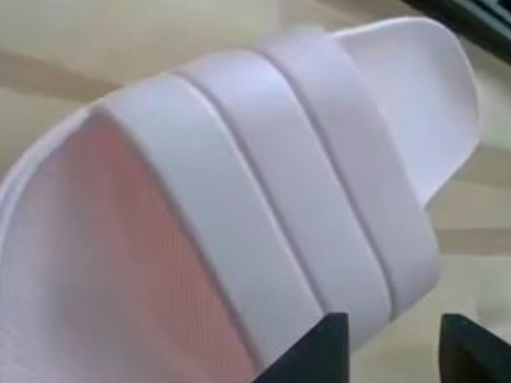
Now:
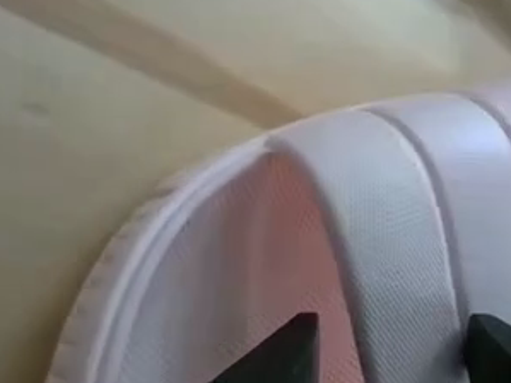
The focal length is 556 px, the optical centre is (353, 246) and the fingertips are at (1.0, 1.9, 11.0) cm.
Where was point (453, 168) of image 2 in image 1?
[246, 116]
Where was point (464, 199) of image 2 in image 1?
[260, 139]
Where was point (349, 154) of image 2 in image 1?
[158, 113]
